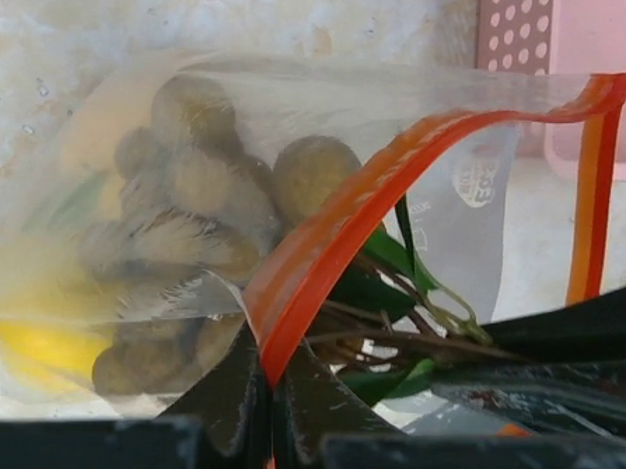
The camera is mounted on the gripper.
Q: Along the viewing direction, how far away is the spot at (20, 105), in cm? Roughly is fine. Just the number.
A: 31
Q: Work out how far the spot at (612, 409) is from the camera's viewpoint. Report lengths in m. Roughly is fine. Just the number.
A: 0.14
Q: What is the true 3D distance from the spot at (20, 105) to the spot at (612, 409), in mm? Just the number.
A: 317
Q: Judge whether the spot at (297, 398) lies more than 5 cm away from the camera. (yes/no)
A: yes
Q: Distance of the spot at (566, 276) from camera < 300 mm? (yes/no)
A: no
